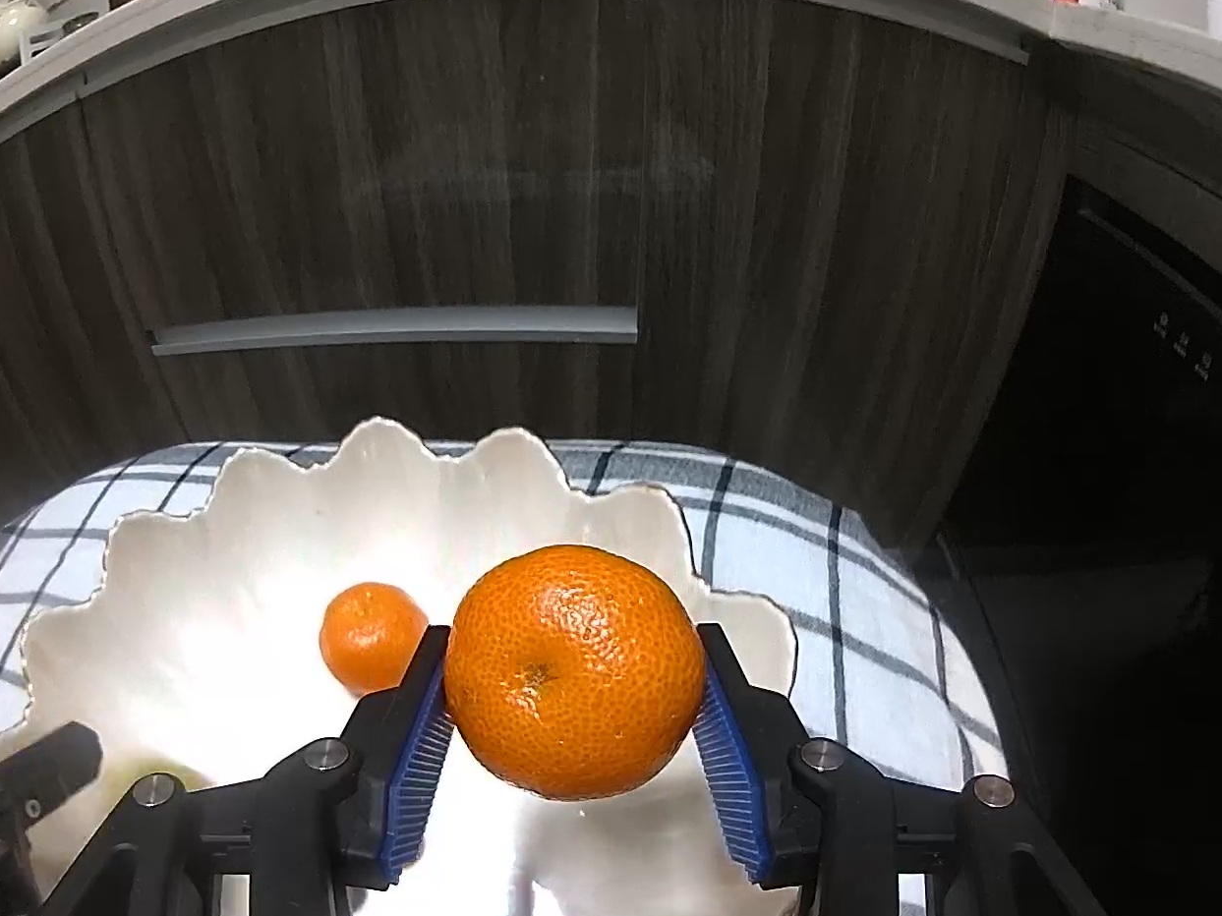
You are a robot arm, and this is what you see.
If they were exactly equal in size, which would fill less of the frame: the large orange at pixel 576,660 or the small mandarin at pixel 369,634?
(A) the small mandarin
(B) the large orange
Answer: (A)
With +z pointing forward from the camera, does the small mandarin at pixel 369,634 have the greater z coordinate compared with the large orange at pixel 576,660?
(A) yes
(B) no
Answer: (A)
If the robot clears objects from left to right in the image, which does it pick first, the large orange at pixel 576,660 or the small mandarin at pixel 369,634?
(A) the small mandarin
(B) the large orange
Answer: (A)
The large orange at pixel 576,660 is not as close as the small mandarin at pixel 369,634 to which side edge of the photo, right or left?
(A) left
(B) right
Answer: (A)
